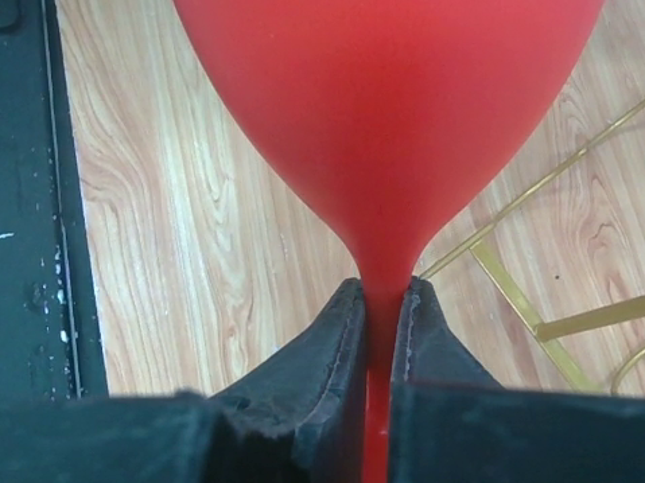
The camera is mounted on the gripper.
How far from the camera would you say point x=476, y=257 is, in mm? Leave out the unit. 411
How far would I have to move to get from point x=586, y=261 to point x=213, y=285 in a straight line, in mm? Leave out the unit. 274
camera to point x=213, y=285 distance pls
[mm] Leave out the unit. 382
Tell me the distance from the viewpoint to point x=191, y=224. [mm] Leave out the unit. 390
